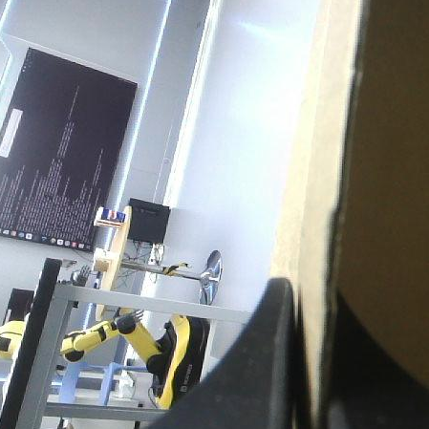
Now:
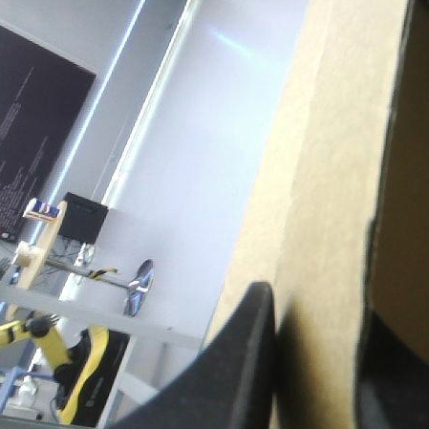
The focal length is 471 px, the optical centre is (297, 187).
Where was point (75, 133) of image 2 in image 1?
[127, 142]
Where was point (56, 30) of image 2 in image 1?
[94, 46]
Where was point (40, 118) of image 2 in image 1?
[94, 134]
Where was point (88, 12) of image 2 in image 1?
[120, 24]
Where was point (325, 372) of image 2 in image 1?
moved
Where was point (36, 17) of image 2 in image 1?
[74, 38]
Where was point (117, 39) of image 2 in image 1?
[151, 45]
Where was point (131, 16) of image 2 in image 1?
[160, 21]
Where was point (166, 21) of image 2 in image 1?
[194, 19]
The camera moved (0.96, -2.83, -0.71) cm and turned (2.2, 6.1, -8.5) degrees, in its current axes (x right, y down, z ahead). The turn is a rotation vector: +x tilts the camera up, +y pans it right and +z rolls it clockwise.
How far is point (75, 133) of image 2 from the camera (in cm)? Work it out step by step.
Match in image 1: (127, 142)
Lens distortion: small
Without the rotation = (127, 142) rotated by (-2.2, -6.1, 8.5) degrees = (77, 129)
Disparity in y = 129 − 133 = -4 px, too small to triangulate
Estimated depth ≈ 405.7 cm
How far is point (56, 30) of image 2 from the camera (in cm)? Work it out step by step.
Match in image 1: (94, 46)
Lens distortion: small
Without the rotation = (94, 46) rotated by (-2.2, -6.1, 8.5) degrees = (58, 26)
Disparity in y = 26 − 30 = -4 px, too small to triangulate
Estimated depth ≈ 406.2 cm
